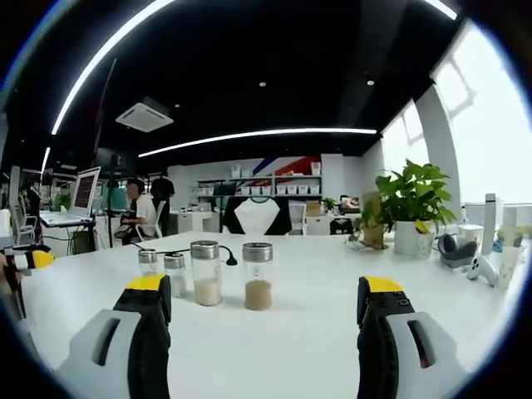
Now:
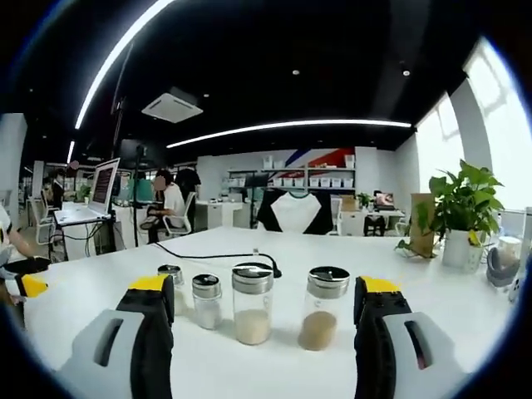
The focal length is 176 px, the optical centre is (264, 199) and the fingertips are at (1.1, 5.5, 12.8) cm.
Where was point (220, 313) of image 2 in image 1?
[185, 285]
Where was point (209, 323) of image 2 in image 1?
[176, 292]
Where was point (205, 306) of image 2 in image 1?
[174, 277]
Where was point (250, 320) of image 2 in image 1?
[205, 285]
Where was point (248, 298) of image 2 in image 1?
[203, 266]
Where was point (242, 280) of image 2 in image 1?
[196, 248]
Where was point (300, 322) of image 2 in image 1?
[244, 289]
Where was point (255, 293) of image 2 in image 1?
[207, 259]
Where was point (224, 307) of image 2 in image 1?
[187, 280]
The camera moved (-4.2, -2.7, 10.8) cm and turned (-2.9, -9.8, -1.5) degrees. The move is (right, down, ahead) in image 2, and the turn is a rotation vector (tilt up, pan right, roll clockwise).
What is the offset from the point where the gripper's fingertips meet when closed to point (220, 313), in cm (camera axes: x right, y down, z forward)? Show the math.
Same point in image 1: (185, 285)
Lens distortion: too large to triangulate
Depth by eye ~ 22.8 cm
Right of the camera ~ -6.8 cm
Down from the camera ~ 18.0 cm
Offset = (right, down, depth) - fingertips = (-6.8, 18.0, 22.8) - (1.1, 5.5, 12.8) = (-7.9, 12.5, 10.0) cm
Between the fingers? no
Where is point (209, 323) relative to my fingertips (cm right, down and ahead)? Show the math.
Same point in image 1: (176, 292)
Lens distortion: too large to triangulate
Depth by eye ~ 21.4 cm
Right of the camera ~ -8.6 cm
Down from the camera ~ 19.4 cm
Offset = (right, down, depth) - fingertips = (-8.6, 19.4, 21.4) - (1.1, 5.5, 12.8) = (-9.7, 13.9, 8.6) cm
Between the fingers? no
